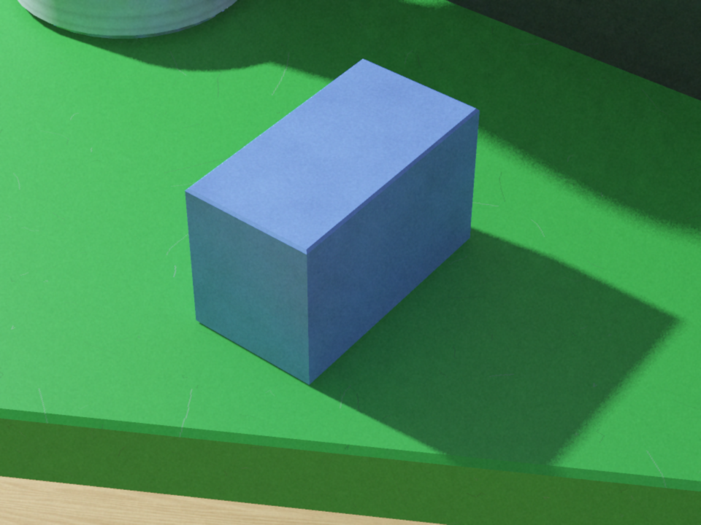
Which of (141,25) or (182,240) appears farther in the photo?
(141,25)

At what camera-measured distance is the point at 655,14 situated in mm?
543

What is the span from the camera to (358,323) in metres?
0.45

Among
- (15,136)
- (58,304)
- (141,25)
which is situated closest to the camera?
(58,304)

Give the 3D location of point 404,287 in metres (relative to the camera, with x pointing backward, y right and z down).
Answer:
(-0.470, 0.017, 0.008)

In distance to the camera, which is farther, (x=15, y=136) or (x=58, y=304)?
(x=15, y=136)

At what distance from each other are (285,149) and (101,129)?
0.379 ft

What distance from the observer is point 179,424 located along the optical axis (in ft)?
1.43

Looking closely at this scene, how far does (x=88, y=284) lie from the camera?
477 mm

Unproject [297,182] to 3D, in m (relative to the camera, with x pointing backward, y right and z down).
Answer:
(-0.433, -0.015, -0.022)

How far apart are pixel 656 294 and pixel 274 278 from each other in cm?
12.5

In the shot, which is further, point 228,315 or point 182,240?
point 182,240

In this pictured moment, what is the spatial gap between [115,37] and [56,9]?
0.02 meters

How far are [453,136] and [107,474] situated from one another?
0.14 meters

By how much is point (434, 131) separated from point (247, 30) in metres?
0.15

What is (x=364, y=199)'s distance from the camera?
42.7cm

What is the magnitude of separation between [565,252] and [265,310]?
0.351 ft

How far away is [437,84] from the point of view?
55.8 cm

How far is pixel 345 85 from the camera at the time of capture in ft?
1.53

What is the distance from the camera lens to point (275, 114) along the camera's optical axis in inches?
21.40

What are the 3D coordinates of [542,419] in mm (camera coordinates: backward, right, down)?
(-436, 54, 44)

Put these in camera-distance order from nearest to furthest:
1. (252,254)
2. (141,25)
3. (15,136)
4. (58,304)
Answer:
(252,254) → (58,304) → (15,136) → (141,25)

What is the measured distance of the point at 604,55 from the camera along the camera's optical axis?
566mm
